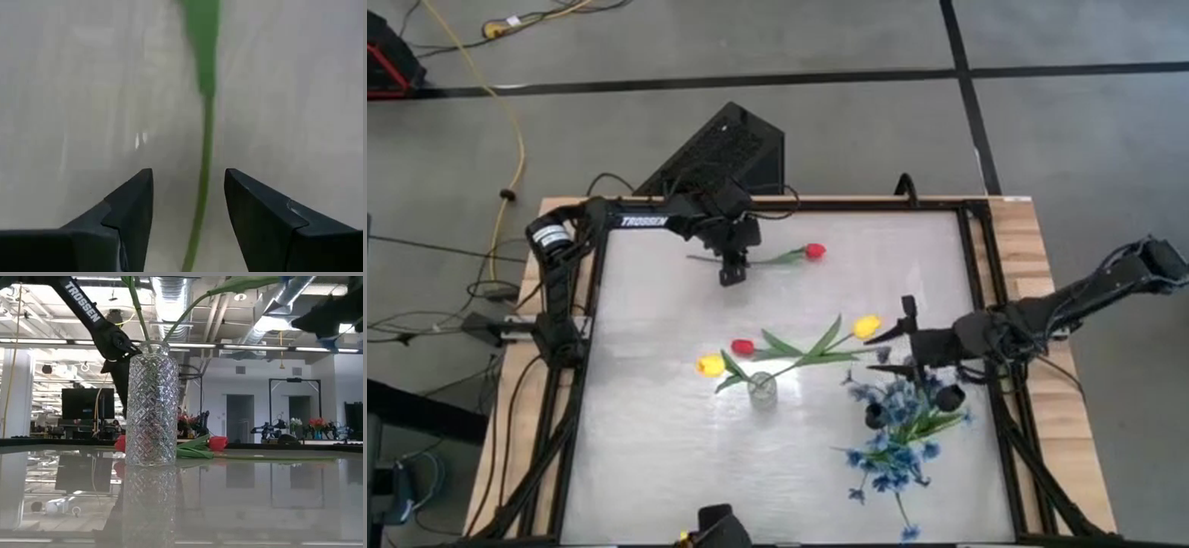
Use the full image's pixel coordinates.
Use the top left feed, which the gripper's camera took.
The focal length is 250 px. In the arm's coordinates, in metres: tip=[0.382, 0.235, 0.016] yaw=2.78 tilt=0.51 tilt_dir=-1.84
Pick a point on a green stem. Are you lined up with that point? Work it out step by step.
Green stem: at (205, 143)
Going straight down, the gripper lands at: (188, 180)
Offset right in the picture ~ 0.008 m
Offset up in the picture ~ 0.018 m
Picture right, in the arm's axes = (cos(yaw), sin(yaw)) = (cos(2.78), sin(2.78)) = (-0.935, 0.354)
Picture up, in the arm's axes = (-sin(yaw), cos(yaw)) = (-0.354, -0.935)
Move = offset right * picture right + offset up * picture up = 0.008 * (-0.935, 0.354) + 0.018 * (-0.354, -0.935) = (-0.014, -0.014) m
New position = tip + move = (0.382, 0.235) + (-0.014, -0.014) = (0.368, 0.221) m
Length of the move = sqrt((-0.014)**2 + (-0.014)**2) = 0.01980 m
Lined up (within 0.02 m)? 0.01980 < 0.02, so yes
